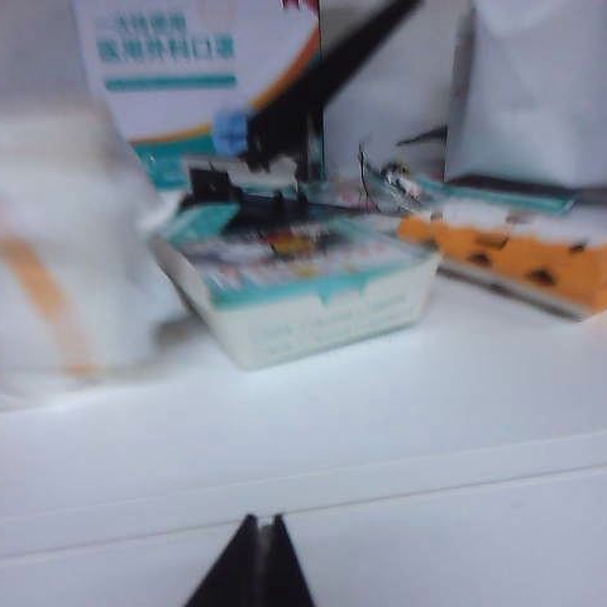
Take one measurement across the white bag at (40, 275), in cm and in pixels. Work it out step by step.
True size ~ 12.1 cm
Edges: (27, 107), (50, 388)
Apparent size = sqrt((50 - 27)**2 + (388 - 107)**2) = 282 px
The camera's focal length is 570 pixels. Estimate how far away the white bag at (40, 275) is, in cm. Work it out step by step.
Depth = focal length * true size / apparent size = 570 * 12.1 / 282 = 24.5 cm
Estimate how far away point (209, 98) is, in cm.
60.4
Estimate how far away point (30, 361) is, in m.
0.253
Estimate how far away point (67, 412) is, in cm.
25.3
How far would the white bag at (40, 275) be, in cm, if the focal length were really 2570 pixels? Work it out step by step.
Depth = focal length * true size / apparent size = 2570 * 12.1 / 282 = 110.3 cm
